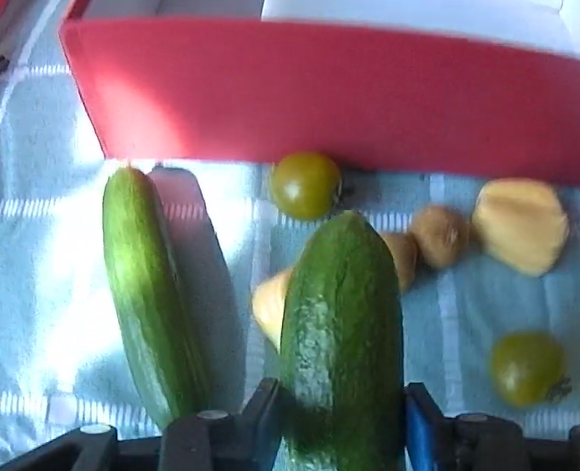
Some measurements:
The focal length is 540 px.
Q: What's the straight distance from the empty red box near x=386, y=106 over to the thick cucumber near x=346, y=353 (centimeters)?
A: about 14.1 cm
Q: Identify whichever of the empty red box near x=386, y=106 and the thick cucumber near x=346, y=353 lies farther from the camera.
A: the empty red box
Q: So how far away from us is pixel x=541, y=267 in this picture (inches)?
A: about 9.8 in
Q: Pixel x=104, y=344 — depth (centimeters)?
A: about 23.9 cm
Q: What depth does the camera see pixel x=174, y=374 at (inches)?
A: about 8.2 in
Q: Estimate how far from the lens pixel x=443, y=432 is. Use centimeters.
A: about 10.0 cm
